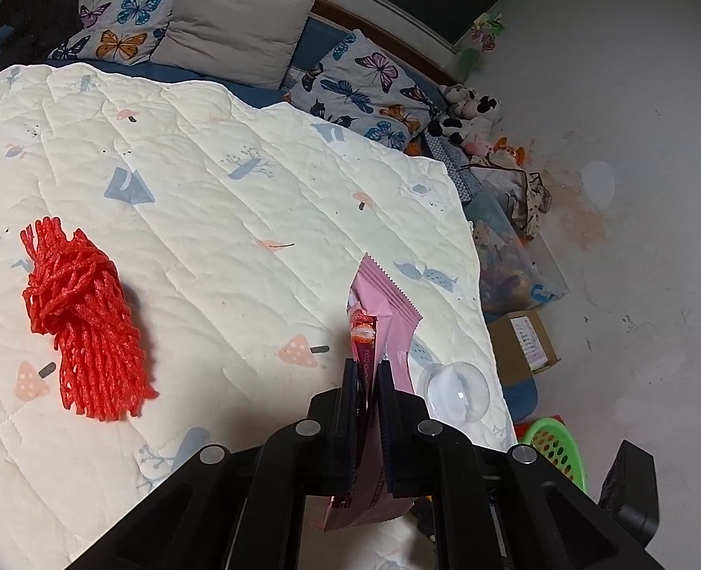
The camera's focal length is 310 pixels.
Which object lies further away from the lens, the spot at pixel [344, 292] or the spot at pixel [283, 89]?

the spot at pixel [283, 89]

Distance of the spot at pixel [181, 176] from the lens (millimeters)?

223 millimetres

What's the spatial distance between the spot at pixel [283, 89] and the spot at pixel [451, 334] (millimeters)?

1307 millimetres

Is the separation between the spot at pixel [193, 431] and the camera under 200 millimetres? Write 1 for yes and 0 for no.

1

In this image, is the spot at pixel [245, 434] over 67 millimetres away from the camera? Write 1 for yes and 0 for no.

1

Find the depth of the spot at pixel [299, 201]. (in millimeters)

284 millimetres

